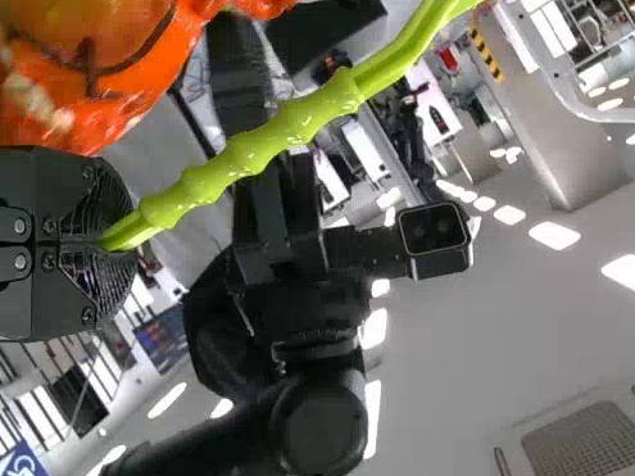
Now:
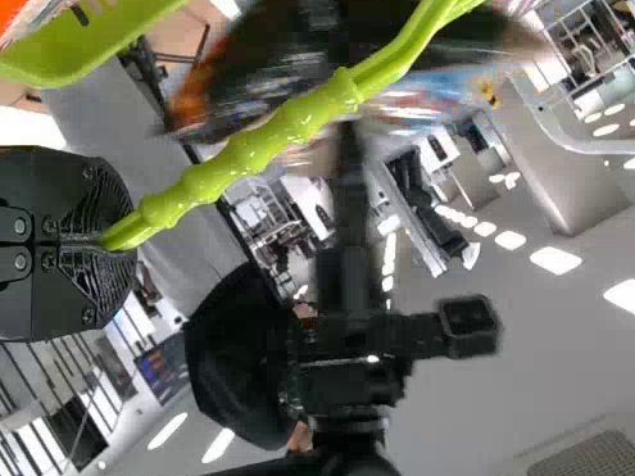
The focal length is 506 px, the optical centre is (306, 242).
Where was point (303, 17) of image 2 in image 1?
moved
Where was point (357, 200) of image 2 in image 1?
moved
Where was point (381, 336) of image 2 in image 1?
moved
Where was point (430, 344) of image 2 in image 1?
moved
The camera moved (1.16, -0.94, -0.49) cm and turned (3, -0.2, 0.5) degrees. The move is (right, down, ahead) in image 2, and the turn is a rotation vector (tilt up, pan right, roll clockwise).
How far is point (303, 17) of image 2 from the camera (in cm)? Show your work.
In image 1: it moved, so can't triangulate
Estimated depth: about 28.0 cm
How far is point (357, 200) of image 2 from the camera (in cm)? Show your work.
In image 1: it moved, so can't triangulate
Estimated depth: about 34.1 cm
